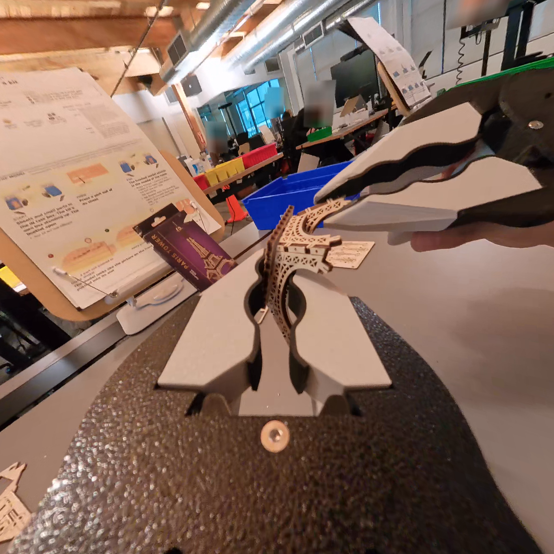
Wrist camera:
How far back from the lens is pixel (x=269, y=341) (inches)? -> 12.9 in
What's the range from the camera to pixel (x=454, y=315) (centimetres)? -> 26.6 cm
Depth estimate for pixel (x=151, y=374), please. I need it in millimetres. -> 66 mm
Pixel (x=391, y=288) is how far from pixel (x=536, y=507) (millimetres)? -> 229 mm
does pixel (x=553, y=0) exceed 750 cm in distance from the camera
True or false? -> false
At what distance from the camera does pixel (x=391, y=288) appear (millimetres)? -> 334 mm
